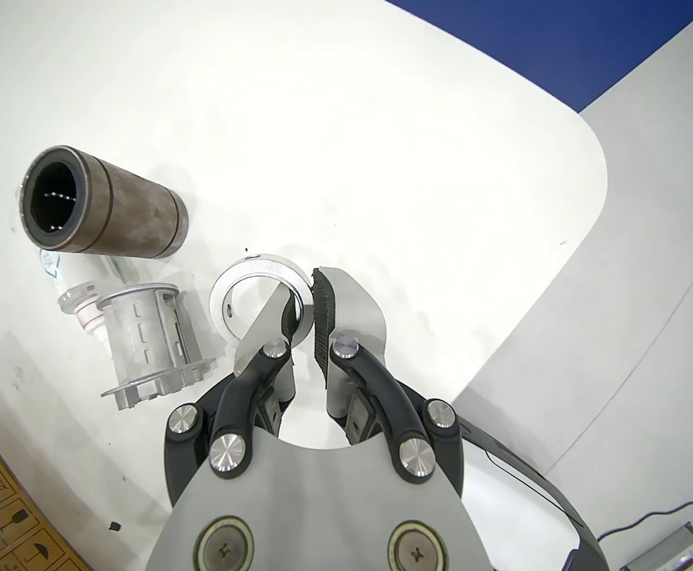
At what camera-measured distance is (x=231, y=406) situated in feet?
0.23

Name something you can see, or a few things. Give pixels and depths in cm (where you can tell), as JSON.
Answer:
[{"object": "silver ring", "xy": [255, 280]}, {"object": "dark cylinder", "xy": [108, 210], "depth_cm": 12.4}, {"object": "white bottle", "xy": [73, 291], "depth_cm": 15.5}]

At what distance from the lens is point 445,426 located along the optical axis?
69 mm

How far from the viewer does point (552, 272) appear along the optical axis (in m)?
0.14

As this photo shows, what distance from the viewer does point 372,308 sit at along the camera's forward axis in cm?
10.1

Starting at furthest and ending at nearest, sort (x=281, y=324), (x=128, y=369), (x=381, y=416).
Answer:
(x=128, y=369) > (x=281, y=324) > (x=381, y=416)

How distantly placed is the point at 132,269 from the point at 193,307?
0.188 feet

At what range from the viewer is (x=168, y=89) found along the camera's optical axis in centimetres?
18.1

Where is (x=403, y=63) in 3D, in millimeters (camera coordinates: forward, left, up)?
(153, -44, 133)

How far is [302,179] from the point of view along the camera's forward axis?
0.542 ft

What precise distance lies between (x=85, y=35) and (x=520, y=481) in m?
0.89

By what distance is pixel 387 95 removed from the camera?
155mm

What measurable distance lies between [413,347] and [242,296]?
115 millimetres

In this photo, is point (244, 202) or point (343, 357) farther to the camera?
point (244, 202)

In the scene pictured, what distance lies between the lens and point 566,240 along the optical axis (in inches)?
5.50

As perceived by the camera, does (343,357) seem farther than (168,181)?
No

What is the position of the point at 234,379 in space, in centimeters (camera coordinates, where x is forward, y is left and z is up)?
(8.0, 3.0, -3.2)

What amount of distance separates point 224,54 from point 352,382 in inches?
8.90
